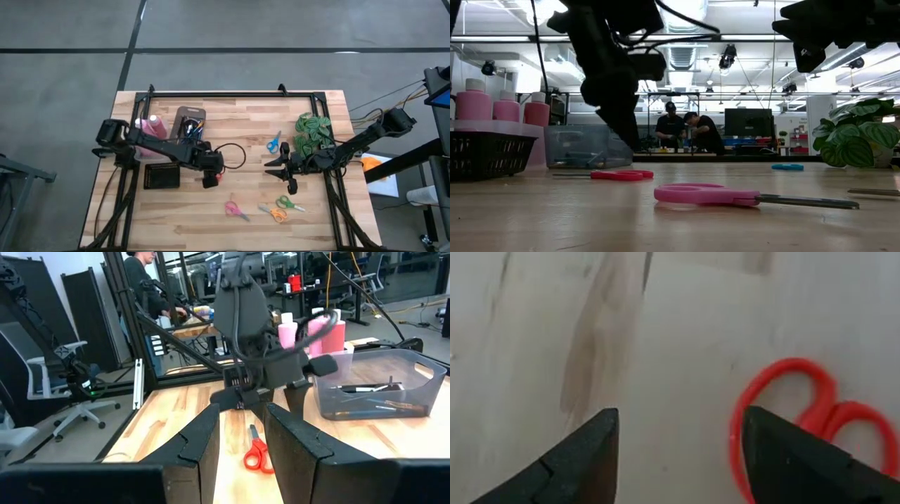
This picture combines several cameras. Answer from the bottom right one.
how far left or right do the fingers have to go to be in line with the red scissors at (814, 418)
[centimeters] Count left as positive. -4.8
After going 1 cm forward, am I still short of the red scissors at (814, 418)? yes
